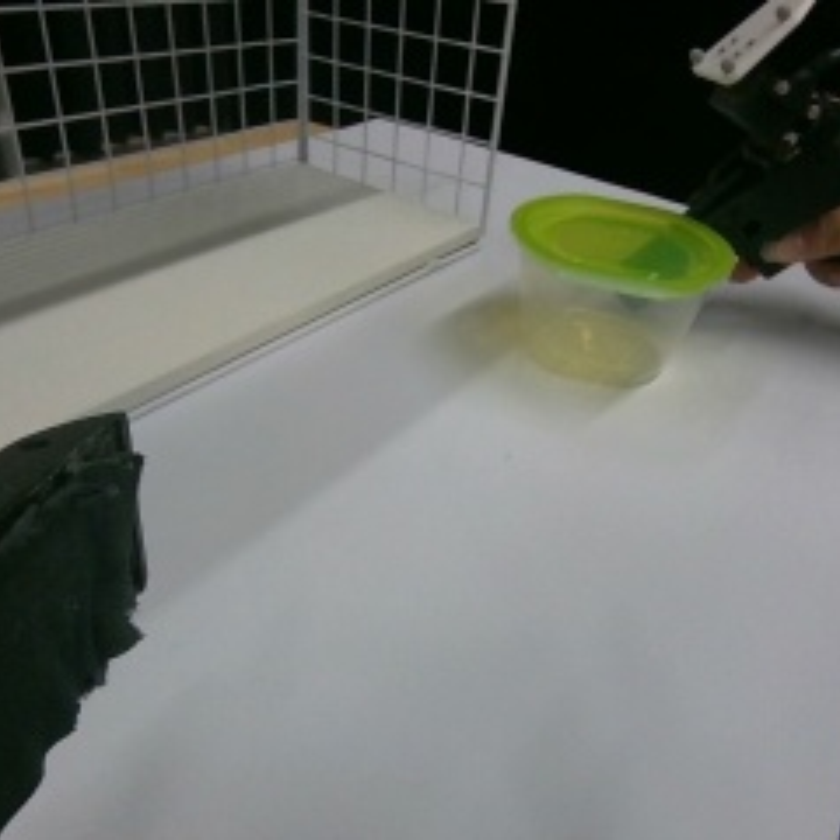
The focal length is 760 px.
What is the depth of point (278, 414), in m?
0.317
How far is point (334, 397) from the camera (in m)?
0.331
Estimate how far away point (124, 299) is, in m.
0.352
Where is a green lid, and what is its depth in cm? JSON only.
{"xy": [624, 246], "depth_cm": 39.3}
